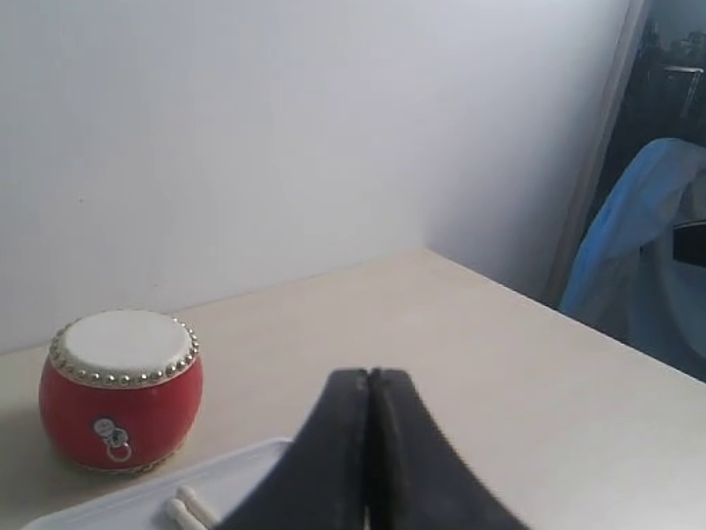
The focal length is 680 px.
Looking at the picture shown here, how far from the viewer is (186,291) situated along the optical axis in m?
0.88

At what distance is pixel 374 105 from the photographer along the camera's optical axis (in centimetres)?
97.4

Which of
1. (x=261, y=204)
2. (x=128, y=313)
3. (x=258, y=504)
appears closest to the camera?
(x=258, y=504)

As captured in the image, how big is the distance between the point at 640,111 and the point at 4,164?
5.607 ft

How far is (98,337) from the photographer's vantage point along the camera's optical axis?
607mm

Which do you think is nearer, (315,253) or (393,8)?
(393,8)

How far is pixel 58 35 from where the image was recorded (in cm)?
64.5

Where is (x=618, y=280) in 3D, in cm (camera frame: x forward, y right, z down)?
(194.4, 76.2, 4.5)

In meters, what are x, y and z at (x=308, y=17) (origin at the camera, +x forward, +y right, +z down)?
(0.832, -0.055, -0.306)

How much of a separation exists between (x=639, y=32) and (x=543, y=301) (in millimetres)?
639

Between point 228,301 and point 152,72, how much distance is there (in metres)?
0.33

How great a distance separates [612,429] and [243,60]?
60.0 cm

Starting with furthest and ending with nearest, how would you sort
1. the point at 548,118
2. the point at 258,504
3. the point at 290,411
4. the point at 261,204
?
the point at 548,118 > the point at 261,204 > the point at 290,411 > the point at 258,504

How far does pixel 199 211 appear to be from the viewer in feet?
2.75

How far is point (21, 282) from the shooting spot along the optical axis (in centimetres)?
71.8

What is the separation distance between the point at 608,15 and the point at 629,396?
838 mm

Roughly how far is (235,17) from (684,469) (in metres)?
0.69

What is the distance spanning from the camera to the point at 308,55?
2.806 ft

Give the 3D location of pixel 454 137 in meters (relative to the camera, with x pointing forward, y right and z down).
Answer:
(1.139, 0.172, -0.216)

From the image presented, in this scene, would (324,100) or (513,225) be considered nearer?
(324,100)

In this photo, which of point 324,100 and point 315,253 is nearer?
point 324,100

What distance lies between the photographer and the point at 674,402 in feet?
2.78

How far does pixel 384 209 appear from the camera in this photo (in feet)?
3.58
